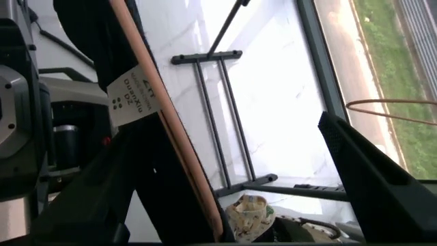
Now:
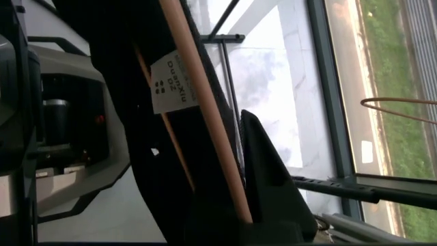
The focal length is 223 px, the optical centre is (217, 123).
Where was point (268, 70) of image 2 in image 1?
[267, 82]
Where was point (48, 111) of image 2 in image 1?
[59, 136]
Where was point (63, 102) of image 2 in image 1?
[72, 128]
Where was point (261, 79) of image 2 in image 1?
[261, 91]
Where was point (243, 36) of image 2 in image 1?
[240, 52]
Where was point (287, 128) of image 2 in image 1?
[291, 138]
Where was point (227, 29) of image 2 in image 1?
[225, 47]
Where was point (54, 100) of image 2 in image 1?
[63, 126]
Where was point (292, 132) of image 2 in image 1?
[297, 141]
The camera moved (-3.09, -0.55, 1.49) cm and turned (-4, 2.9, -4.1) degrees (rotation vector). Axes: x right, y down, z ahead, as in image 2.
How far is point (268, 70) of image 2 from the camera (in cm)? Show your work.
Same point in image 1: (267, 82)
Lens distortion: small
Corrected for the turn = (267, 82) rotated by (4, -2.9, 4.1) degrees = (259, 70)
Parallax in x = 259 - 268 = -9 px, too small to triangulate
Estimated depth ~ 89.3 cm
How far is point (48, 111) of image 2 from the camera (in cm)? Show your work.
Same point in image 1: (59, 136)
Lens distortion: small
Corrected for the turn = (59, 136) rotated by (4, -2.9, 4.1) degrees = (41, 108)
Parallax in x = 41 - 48 = -7 px, too small to triangulate
Estimated depth ~ 61.6 cm
